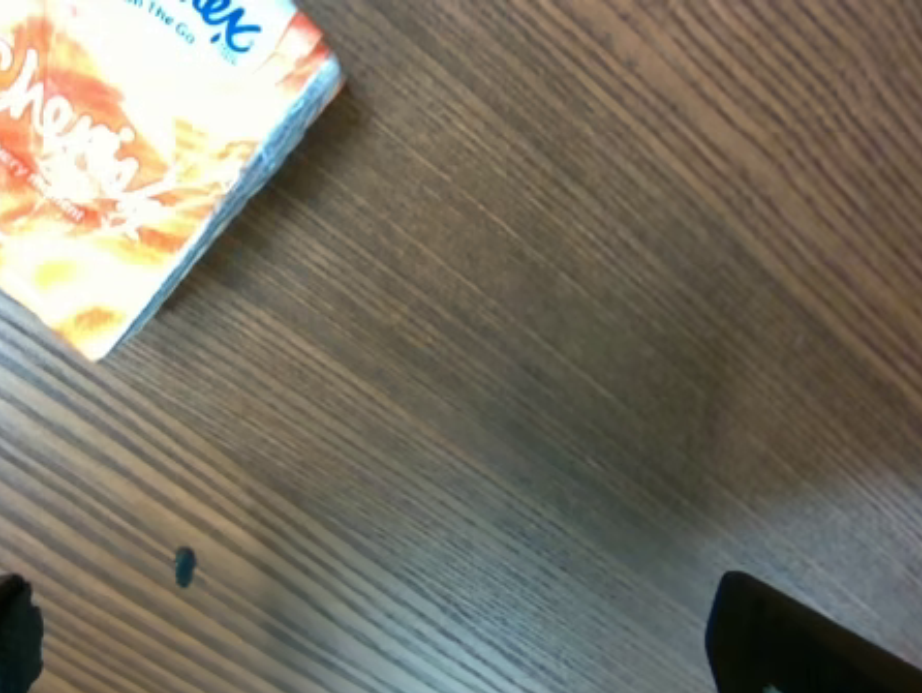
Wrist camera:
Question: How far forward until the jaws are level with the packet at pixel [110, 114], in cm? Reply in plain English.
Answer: The axial distance from the jaws to the packet at pixel [110, 114] is 5.3 cm.

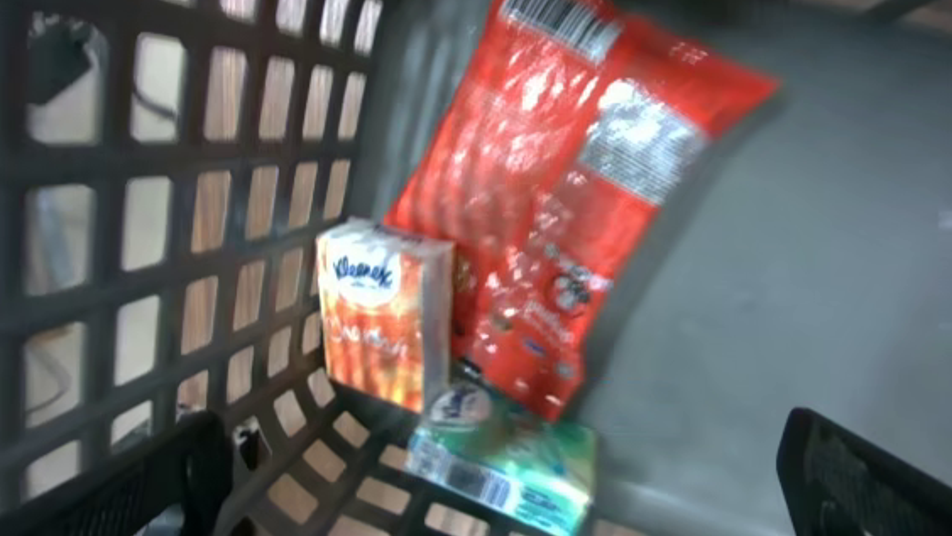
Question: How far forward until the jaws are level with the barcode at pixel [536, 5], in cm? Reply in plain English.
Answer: The axial distance from the jaws to the barcode at pixel [536, 5] is 14.1 cm.

